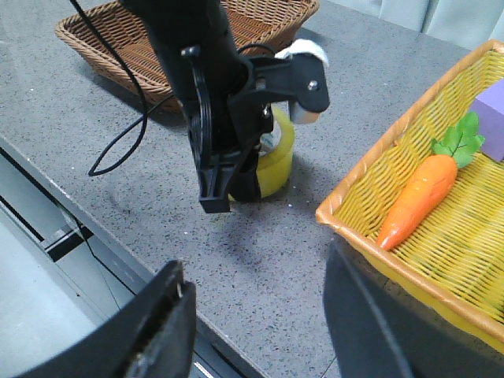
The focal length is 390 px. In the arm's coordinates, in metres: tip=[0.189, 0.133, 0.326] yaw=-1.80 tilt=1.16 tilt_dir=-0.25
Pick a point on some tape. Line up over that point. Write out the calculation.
Tape: at (277, 161)
Going straight down, the gripper lands: below the picture
Gap right in the picture ≈ 0.027 m
Gap up in the picture ≈ 0.231 m
Picture right, in the arm's axes = (cos(yaw), sin(yaw)) = (cos(-1.80), sin(-1.80)) = (-0.227, -0.974)
Picture up, in the arm's axes = (-sin(yaw), cos(yaw)) = (0.974, -0.227)
Move = gap right × picture right + gap up × picture up = 0.027 × (-0.227, -0.974) + 0.231 × (0.974, -0.227) = (0.219, -0.079) m
Target = tip + move = (0.189, 0.133) + (0.219, -0.079) = (0.408, 0.054) m
Length of the move = √(0.219² + (-0.079)²) = 0.233 m
Already lined up (within 0.02 m)? 0.233 ≥ 0.02, so no
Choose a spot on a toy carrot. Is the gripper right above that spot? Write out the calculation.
Toy carrot: at (417, 201)
Going straight down, the gripper lands: below the picture
Gap right in the picture ≈ 0.160 m
Gap up in the picture ≈ 0.192 m
Picture right, in the arm's axes = (cos(yaw), sin(yaw)) = (cos(-1.80), sin(-1.80)) = (-0.227, -0.974)
Picture up, in the arm's axes = (-sin(yaw), cos(yaw)) = (0.974, -0.227)
Move = gap right × picture right + gap up × picture up = 0.160 × (-0.227, -0.974) + 0.192 × (0.974, -0.227) = (0.151, -0.199) m
Target = tip + move = (0.189, 0.133) + (0.151, -0.199) = (0.340, -0.066) m
Length of the move = √(0.151² + (-0.199)²) = 0.250 m
Lined up (within 0.02 m)? 0.250 ≥ 0.02, so no
